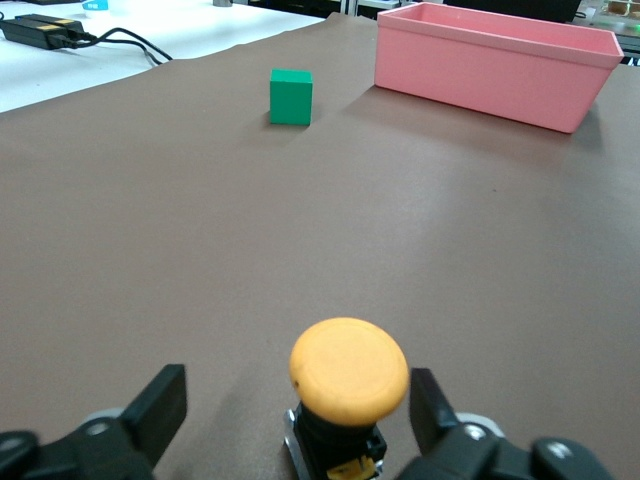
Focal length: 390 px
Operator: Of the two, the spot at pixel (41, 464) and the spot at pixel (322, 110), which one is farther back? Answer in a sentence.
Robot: Given the spot at pixel (41, 464) and the spot at pixel (322, 110), the farther one from the lens is the spot at pixel (322, 110).
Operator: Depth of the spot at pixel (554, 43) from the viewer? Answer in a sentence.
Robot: The distance between the lens and the spot at pixel (554, 43) is 0.645 m.
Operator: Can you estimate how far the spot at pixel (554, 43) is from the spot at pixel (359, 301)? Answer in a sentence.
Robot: A straight line from the spot at pixel (359, 301) to the spot at pixel (554, 43) would be 0.657 m long.
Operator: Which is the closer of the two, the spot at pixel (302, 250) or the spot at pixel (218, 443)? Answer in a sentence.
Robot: Weighing the spot at pixel (302, 250) against the spot at pixel (218, 443) for camera distance, the nearer is the spot at pixel (218, 443).
